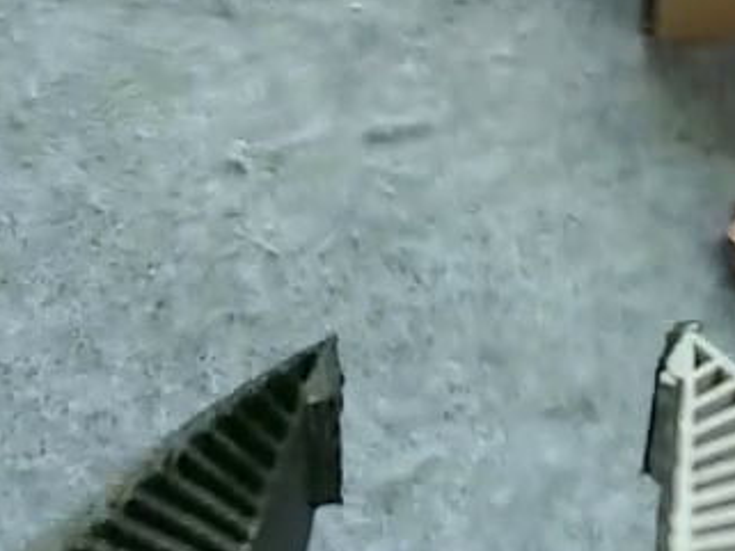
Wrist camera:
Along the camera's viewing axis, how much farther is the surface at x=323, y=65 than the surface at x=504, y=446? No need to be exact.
0.04 meters.
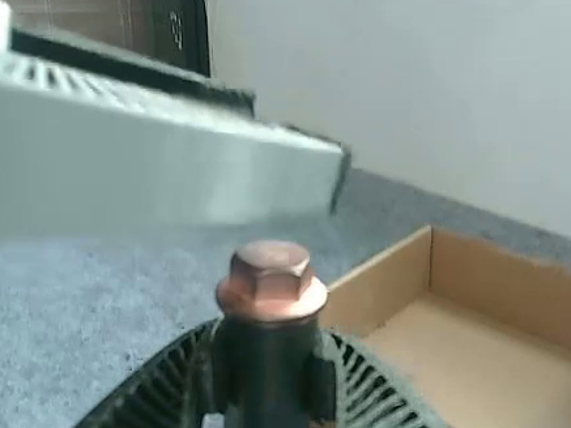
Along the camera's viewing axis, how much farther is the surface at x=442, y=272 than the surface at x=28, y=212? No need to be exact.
0.32 meters.
